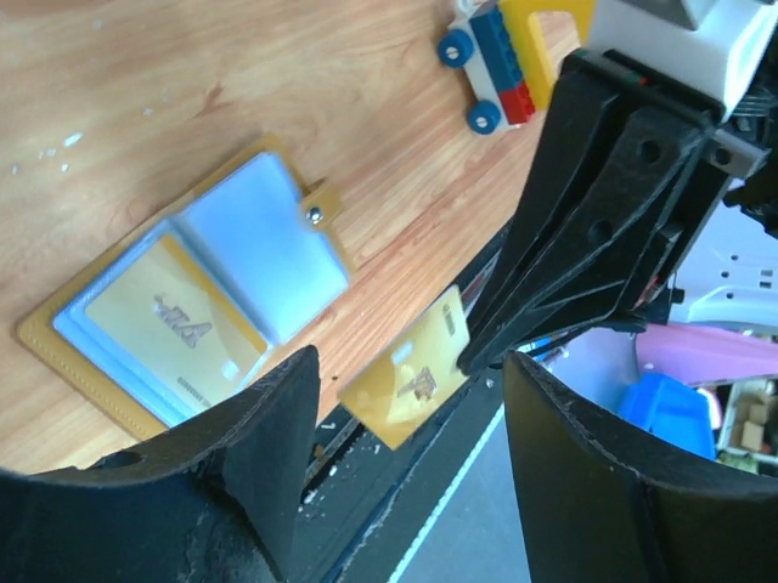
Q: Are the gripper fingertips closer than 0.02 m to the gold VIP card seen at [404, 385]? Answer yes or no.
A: No
